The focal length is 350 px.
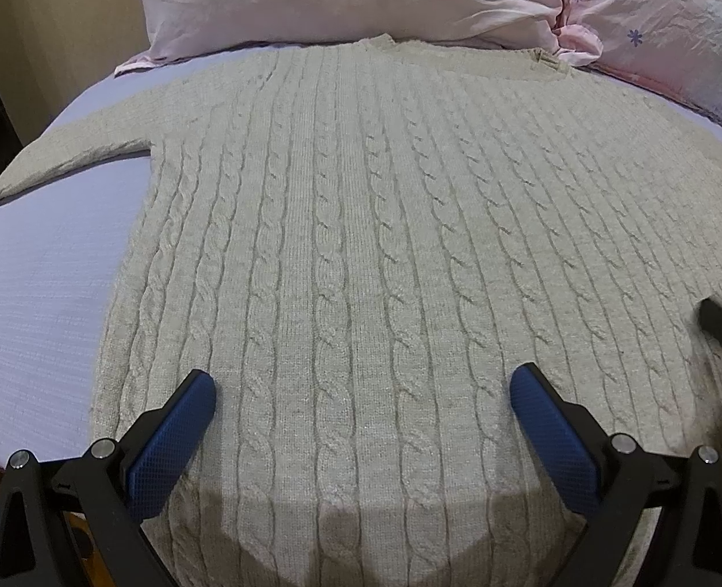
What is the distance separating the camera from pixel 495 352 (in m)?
0.11

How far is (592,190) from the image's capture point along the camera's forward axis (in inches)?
6.29

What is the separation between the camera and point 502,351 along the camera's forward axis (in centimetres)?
11.0

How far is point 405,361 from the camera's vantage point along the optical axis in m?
0.11

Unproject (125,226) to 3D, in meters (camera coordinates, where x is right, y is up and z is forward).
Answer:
(-0.125, 0.033, 0.156)

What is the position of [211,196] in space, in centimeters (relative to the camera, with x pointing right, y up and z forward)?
(-6.9, 4.4, 15.1)

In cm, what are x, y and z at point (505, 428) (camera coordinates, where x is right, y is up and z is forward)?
(4.3, -4.1, 9.6)

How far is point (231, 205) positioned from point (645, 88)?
545 millimetres

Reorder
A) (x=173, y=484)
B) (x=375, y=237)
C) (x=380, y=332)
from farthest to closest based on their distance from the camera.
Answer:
(x=375, y=237) > (x=380, y=332) > (x=173, y=484)

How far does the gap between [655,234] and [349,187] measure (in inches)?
6.57

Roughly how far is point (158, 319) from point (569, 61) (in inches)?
18.52

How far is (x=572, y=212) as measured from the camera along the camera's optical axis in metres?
0.15

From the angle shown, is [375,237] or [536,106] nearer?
[375,237]

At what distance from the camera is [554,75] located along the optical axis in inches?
10.50

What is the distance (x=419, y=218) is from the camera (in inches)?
5.61

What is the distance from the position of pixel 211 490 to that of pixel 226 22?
40.1 cm

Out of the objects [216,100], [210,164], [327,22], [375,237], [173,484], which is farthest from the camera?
[327,22]

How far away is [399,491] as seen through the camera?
87 millimetres

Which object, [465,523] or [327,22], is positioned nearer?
[465,523]

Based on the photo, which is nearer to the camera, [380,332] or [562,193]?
[380,332]

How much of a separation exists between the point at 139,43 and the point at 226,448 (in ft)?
2.14

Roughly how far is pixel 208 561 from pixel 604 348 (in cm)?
14.7

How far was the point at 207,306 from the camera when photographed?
11.9cm
